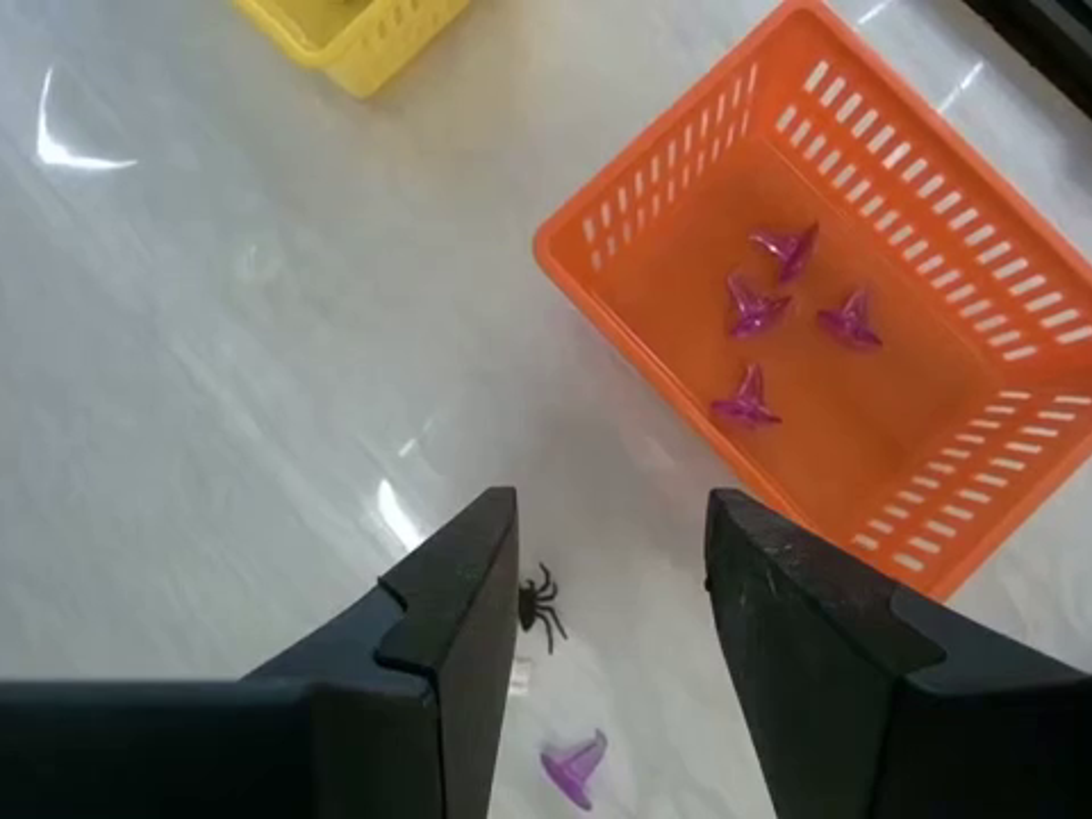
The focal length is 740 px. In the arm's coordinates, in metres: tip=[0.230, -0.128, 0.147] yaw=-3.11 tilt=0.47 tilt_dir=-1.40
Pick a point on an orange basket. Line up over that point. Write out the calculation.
Orange basket: pixel (861, 319)
Where the gripper would land: (621, 505)
Error right in the picture ≈ 0.085 m
Error up in the picture ≈ 0.065 m
Picture right, in the arm's axes = (cos(yaw), sin(yaw)) = (cos(-3.11), sin(-3.11)) = (-1.000, -0.032)
Picture up, in the arm's axes = (-sin(yaw), cos(yaw)) = (0.032, -1.000)
Move = error right × picture right + error up × picture up = 0.085 × (-1.000, -0.032) + 0.065 × (0.032, -1.000) = (-0.083, -0.068) m
Goal = tip + move = (0.230, -0.128) + (-0.083, -0.068) = (0.147, -0.196) m
Length of the move = √((-0.083)² + (-0.068)²) = 0.107 m
Lined up already (within 0.02 m)? 0.107 ≥ 0.02, so no
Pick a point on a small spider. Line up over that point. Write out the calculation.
Small spider: pixel (542, 604)
Where the gripper would land: (621, 505)
Error right in the picture ≈ -0.027 m
Error up in the picture ≈ -0.034 m
Picture right, in the arm's axes = (cos(yaw), sin(yaw)) = (cos(-3.11), sin(-3.11)) = (-1.000, -0.032)
Picture up, in the arm's axes = (-sin(yaw), cos(yaw)) = (0.032, -1.000)
Move = error right × picture right + error up × picture up = -0.027 × (-1.000, -0.032) + (-0.034) × (0.032, -1.000) = (0.026, 0.035) m
Goal = tip + move = (0.230, -0.128) + (0.026, 0.035) = (0.256, -0.093) m
Length of the move = √(0.026² + 0.035²) = 0.044 m
Lined up already (within 0.02 m)? 0.044 ≥ 0.02, so no
